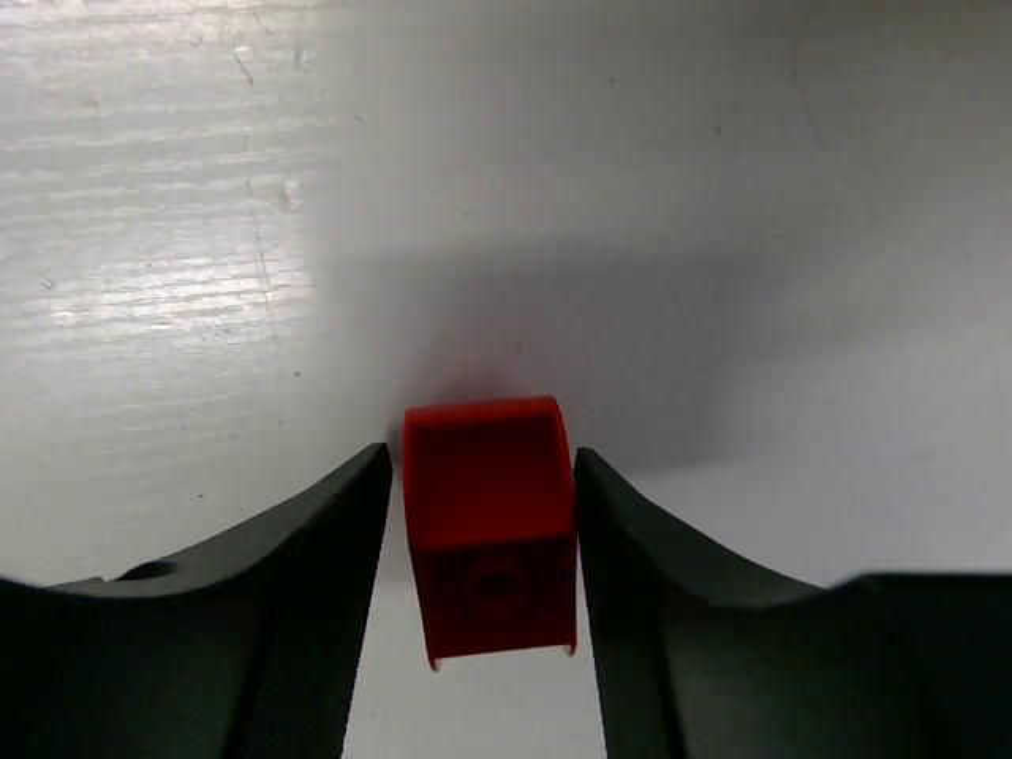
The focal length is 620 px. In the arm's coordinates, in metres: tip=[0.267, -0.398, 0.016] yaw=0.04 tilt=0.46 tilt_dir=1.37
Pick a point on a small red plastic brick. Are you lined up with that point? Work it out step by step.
Small red plastic brick: pixel (487, 546)
Spot straight below the gripper: (479, 456)
Error right in the picture: about -0.001 m
Error up in the picture: about 0.003 m
Picture right, in the arm's axes = (cos(yaw), sin(yaw)) = (cos(0.04), sin(0.04)) = (0.999, 0.040)
Picture up, in the arm's axes = (-sin(yaw), cos(yaw)) = (-0.040, 0.999)
Move = error right * picture right + error up * picture up = -0.001 * (0.999, 0.040) + 0.003 * (-0.040, 0.999) = (-0.001, 0.003) m
Goal = tip + move = (0.267, -0.398) + (-0.001, 0.003) = (0.266, -0.395) m
Length of the move = sqrt((-0.001)^2 + 0.003^2) = 0.003 m
Lined up (within 0.02 m)? 0.003 < 0.02, so yes
